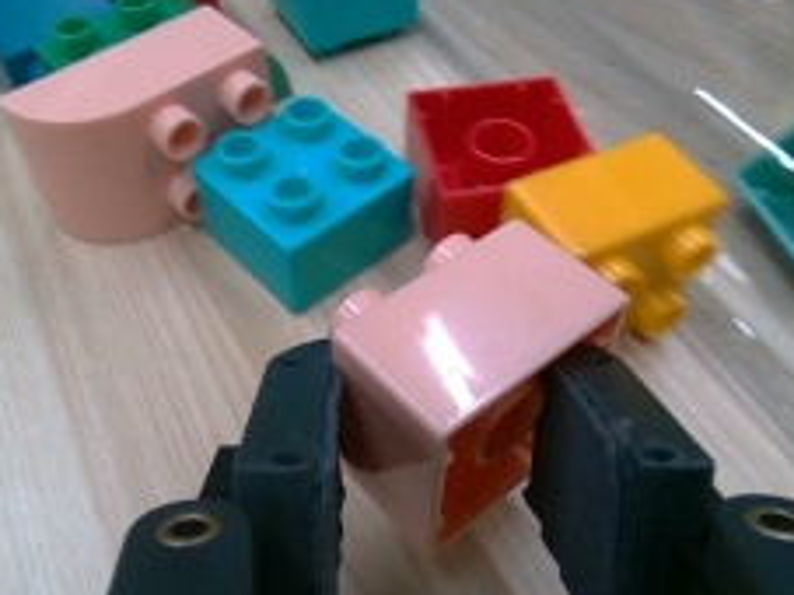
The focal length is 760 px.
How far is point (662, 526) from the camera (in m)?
0.071
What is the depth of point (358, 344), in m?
0.086
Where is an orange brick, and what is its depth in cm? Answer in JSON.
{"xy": [617, 215], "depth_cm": 12.2}
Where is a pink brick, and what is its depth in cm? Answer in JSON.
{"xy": [470, 355], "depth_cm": 8.4}
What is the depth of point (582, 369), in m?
0.086
